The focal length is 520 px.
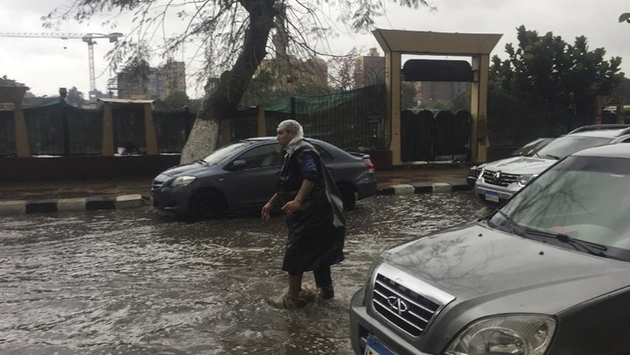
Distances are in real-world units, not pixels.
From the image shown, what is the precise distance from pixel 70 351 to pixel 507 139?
52.9ft

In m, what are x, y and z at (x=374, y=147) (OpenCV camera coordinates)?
(1.77, -0.89, 15.61)

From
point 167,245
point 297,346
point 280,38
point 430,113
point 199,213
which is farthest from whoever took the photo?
point 430,113

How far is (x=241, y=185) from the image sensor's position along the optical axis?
8586mm

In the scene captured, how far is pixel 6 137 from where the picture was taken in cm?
1295

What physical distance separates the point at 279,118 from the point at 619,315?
41.7 feet

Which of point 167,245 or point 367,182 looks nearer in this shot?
point 167,245

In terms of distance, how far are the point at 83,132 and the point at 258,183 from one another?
7093mm

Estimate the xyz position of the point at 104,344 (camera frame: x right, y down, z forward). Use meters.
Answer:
(-1.60, 1.26, 3.96)

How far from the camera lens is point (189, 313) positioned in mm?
4574

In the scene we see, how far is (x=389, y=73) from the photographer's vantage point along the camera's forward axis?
15.5 m

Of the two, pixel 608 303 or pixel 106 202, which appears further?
pixel 106 202

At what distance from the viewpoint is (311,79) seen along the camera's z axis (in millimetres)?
13438

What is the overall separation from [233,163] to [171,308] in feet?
13.6

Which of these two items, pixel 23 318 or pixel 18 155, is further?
pixel 18 155

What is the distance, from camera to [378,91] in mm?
15625

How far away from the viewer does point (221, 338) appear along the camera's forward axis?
4.05 meters

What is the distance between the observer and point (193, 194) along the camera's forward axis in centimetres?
835

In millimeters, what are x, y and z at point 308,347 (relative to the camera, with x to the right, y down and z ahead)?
(-49, 1268, 3893)

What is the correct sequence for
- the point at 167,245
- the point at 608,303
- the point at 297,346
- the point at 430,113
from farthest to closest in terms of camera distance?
the point at 430,113 → the point at 167,245 → the point at 297,346 → the point at 608,303

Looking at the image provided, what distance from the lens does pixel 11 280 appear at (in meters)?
5.55

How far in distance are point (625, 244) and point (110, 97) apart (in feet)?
49.9

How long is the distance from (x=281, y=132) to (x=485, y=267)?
240 cm
